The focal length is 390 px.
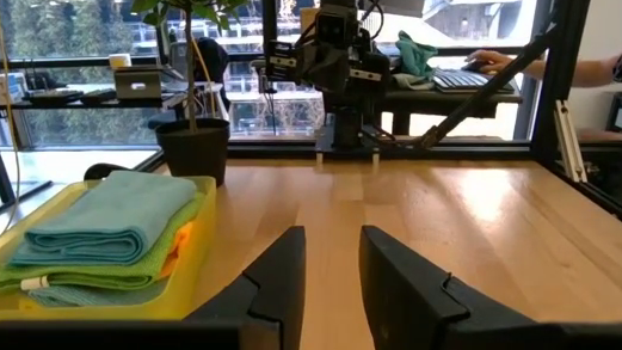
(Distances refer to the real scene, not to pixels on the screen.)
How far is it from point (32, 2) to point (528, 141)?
12.611ft

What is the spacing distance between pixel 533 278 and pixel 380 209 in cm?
21.0

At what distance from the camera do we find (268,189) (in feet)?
2.063

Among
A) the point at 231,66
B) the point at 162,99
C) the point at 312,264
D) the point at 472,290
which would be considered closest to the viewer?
the point at 472,290

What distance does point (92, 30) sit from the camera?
10.313ft

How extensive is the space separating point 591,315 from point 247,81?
3005 millimetres

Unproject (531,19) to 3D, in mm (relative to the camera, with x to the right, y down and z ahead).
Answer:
(1677, -1180, 2986)

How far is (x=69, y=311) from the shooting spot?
288 mm

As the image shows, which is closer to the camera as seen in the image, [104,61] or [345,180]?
[345,180]

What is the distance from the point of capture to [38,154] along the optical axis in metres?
3.464

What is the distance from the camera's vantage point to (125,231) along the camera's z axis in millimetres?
290

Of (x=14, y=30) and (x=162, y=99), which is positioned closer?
(x=162, y=99)

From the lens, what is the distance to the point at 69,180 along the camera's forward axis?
113.25 inches

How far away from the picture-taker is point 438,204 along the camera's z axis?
561 millimetres

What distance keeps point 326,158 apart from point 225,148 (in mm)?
211

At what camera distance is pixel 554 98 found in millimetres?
685

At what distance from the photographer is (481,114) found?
0.785m

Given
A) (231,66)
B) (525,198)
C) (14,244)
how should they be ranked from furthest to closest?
(231,66) > (525,198) > (14,244)

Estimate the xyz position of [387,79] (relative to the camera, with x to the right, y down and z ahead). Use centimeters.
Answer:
(11.2, -14.1, 57.5)

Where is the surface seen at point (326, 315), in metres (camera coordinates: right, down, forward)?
(0.013, 0.126, 0.345)

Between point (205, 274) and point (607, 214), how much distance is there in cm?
52.8

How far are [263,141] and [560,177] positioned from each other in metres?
0.549

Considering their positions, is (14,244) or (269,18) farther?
(269,18)
